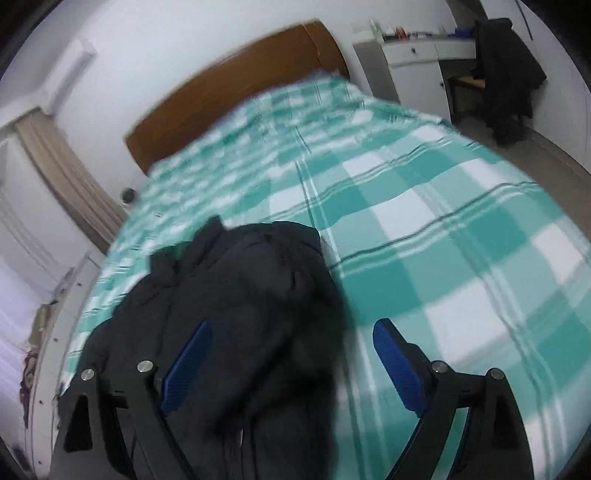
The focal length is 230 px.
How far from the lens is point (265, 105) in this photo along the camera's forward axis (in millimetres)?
1167

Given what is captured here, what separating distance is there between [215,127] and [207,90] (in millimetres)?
400

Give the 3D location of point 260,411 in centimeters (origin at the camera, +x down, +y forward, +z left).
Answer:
(14.7, 17.9, 2.9)

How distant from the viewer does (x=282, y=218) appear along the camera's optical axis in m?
0.446

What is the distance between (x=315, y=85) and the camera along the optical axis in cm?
113.5

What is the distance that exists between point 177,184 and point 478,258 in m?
1.367

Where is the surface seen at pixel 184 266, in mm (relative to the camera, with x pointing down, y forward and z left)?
(22, 441, 220)

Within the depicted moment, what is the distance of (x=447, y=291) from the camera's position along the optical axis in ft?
0.673

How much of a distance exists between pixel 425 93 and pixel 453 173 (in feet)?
4.951

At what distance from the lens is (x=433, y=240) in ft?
0.821

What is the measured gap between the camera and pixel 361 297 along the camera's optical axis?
0.259 metres

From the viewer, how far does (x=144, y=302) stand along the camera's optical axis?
0.424 m

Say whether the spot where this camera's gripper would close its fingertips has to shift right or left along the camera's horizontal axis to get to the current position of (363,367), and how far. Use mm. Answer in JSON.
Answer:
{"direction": "right", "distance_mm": 72}

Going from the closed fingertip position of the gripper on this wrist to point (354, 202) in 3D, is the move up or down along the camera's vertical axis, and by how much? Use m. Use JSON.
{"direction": "up", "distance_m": 0.126}

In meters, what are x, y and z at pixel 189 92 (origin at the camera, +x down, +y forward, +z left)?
(-1.246, 1.297, 0.777)

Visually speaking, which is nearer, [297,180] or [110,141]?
[297,180]

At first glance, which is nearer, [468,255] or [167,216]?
[468,255]

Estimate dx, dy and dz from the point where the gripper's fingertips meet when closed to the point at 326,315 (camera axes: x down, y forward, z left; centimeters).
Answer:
(2.8, 10.7, -3.7)

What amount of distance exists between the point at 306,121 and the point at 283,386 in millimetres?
1002

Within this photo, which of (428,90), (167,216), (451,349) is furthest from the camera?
(428,90)

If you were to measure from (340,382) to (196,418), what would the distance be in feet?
0.507

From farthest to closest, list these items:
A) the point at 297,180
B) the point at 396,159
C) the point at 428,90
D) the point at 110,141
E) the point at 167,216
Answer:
the point at 110,141 → the point at 428,90 → the point at 167,216 → the point at 297,180 → the point at 396,159

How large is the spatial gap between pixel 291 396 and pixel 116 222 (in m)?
2.559

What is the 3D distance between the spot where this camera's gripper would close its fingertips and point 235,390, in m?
0.122

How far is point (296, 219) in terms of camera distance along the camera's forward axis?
1.384ft

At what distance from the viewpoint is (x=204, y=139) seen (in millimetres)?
1292

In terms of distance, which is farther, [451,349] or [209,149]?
[209,149]
